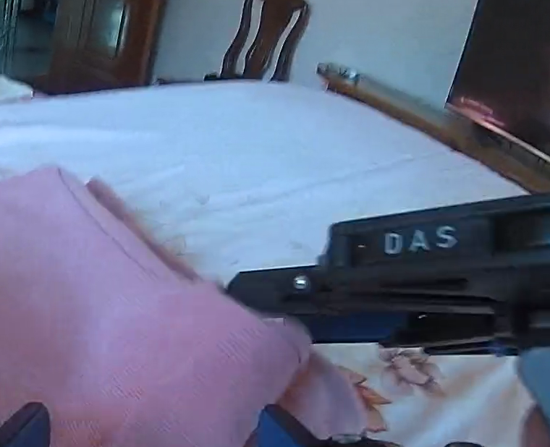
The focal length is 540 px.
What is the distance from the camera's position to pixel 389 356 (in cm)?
32.1

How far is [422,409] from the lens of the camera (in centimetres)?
28.6

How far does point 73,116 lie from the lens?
20.40 inches

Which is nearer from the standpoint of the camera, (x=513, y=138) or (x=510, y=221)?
(x=510, y=221)

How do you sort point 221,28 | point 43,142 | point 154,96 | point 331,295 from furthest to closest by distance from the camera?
point 221,28, point 154,96, point 43,142, point 331,295

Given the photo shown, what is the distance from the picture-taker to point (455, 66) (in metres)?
2.09

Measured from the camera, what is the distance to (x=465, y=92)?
1.84m

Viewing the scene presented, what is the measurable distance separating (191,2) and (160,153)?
8.668 feet

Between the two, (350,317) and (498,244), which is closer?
(498,244)

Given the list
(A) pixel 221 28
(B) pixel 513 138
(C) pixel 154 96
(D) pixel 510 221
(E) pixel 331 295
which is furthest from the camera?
(A) pixel 221 28

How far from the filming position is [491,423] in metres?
0.29

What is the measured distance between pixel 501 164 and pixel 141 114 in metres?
1.45

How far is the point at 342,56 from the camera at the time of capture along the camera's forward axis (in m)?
2.38

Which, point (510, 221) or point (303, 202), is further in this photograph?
point (303, 202)

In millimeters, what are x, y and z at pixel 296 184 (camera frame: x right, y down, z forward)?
(21, -37, 511)

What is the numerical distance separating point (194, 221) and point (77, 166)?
0.11 meters

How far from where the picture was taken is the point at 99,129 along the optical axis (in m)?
0.50

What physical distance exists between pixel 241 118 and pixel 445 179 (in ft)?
0.92

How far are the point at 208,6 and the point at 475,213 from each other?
9.540 ft

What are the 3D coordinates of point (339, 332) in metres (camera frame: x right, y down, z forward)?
(0.023, 0.038, 0.189)

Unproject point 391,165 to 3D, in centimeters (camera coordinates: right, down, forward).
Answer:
(14.8, -7.4, 66.8)

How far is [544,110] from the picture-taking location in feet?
5.48

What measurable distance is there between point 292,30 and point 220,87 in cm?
189.0
